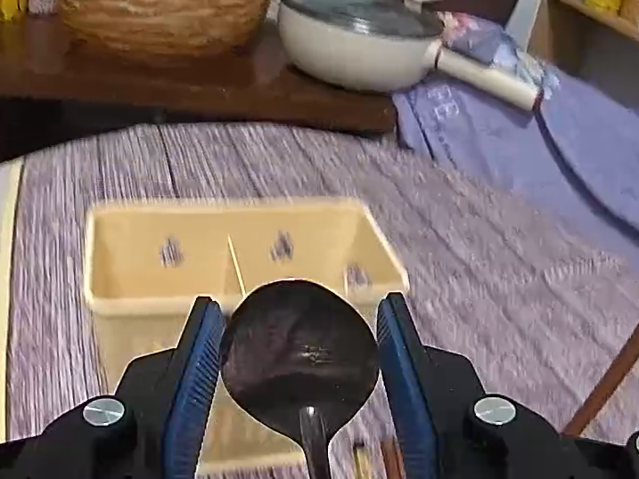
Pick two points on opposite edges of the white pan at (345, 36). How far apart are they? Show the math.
Physical span ≈ 42.6 cm
Opposite edges: (278, 17), (538, 95)
Span in the image = √((538 - 278)² + (95 - 17)²) = 271 px
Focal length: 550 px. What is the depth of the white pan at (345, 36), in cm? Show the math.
Distance = focal length · physical span / span in the image = 550 · 42.6 / 271 = 86.5 cm
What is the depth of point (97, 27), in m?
0.786
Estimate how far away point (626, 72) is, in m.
1.083
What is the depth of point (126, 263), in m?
0.270
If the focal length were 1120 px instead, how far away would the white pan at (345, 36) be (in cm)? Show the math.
Distance = focal length · physical span / span in the image = 1120 · 42.6 / 271 = 176.1 cm
